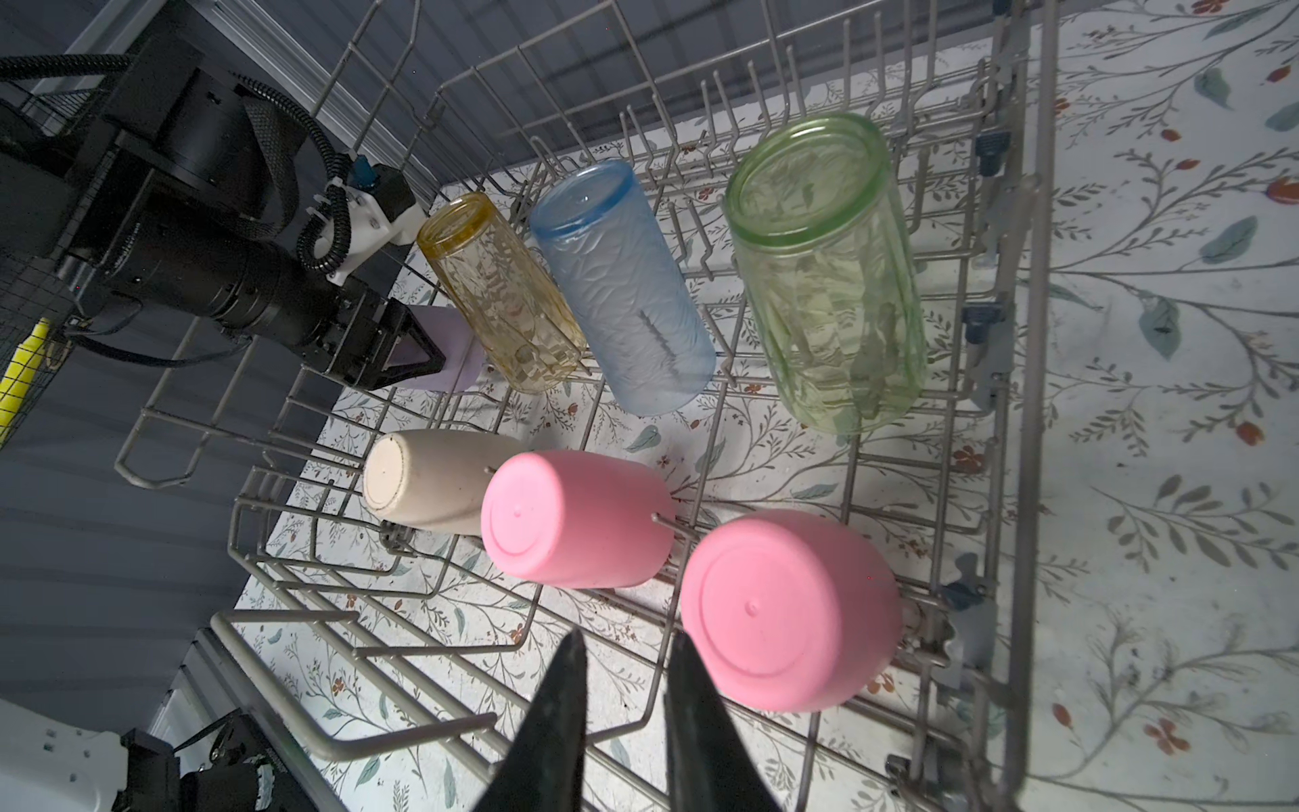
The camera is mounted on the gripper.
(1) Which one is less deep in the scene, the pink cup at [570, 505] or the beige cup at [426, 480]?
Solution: the pink cup
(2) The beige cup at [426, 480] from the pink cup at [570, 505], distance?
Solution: around 125 millimetres
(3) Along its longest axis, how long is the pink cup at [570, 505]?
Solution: around 92 millimetres
